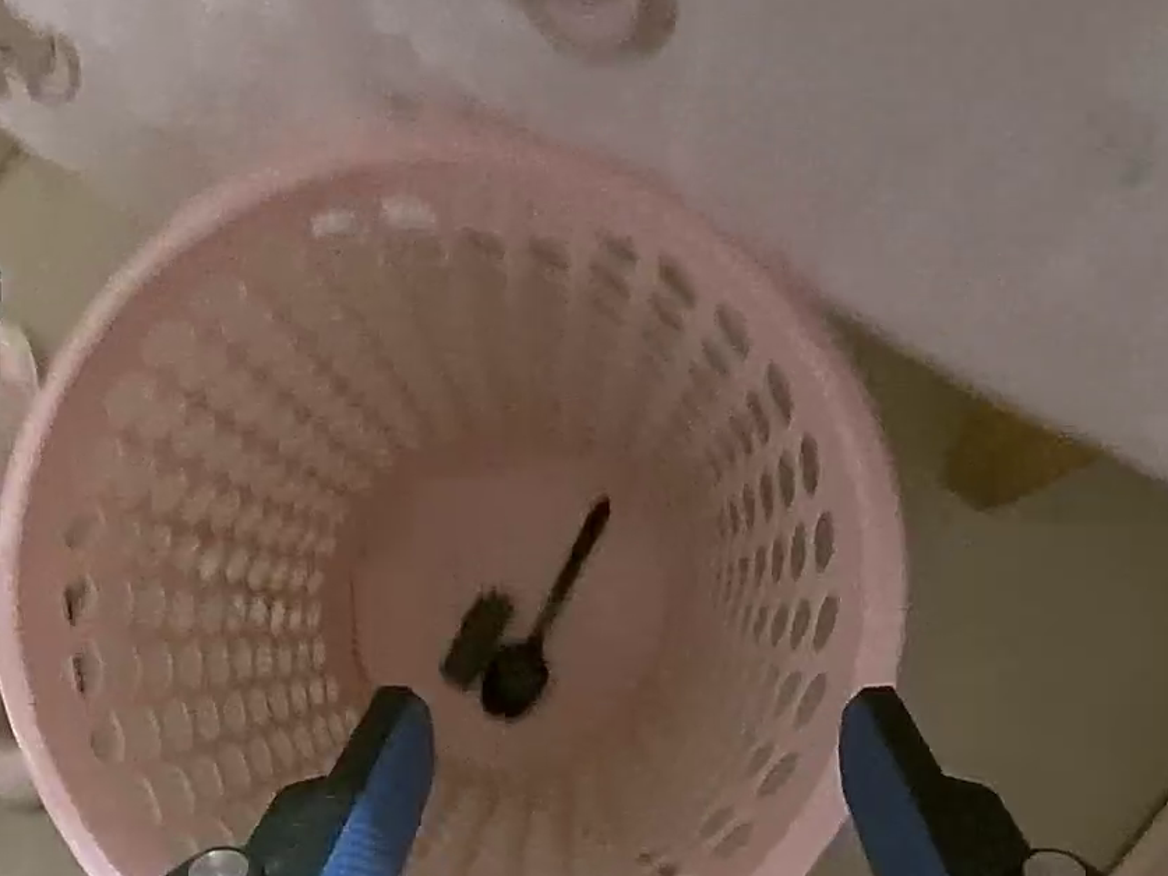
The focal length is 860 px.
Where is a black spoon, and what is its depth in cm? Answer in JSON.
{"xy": [518, 673], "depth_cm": 39.6}
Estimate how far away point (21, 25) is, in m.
0.208
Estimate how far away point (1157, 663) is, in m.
0.404
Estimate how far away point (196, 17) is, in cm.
19.4
